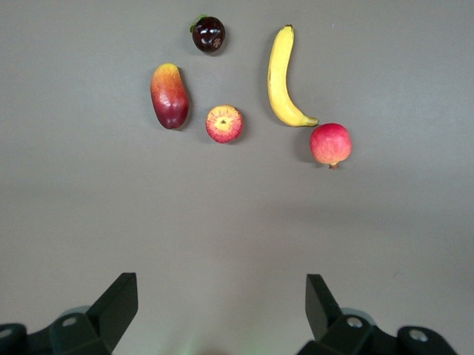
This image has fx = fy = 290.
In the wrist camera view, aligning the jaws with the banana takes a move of 9.4 centimetres right and 16.6 centimetres up.
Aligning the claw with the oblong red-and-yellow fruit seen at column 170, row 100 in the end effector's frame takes 11.7 centimetres left and 17.8 centimetres up.
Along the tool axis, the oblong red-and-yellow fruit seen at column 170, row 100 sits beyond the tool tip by 38.2 centimetres.
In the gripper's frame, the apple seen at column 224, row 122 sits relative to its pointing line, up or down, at 13.7 centimetres up.
